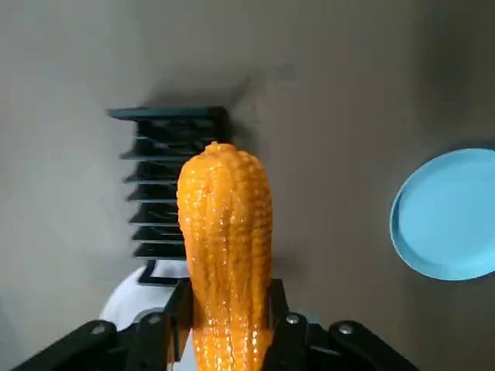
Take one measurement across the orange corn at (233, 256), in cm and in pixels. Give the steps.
Real size ≈ 3.8 cm
Edge pixels: (186, 256), (271, 256)
Size in the image = 271 − 186 = 85 px
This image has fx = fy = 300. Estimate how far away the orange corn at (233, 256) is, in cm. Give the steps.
Distance from the camera = focal length × real size ÷ size in the image = 300 × 3.8 ÷ 85 = 13.4 cm
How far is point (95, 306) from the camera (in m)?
0.499
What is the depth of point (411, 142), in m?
0.386
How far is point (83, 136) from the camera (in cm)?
42.1
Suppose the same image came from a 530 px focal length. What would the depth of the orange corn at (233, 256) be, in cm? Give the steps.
Distance from the camera = focal length × real size ÷ size in the image = 530 × 3.8 ÷ 85 = 23.7 cm
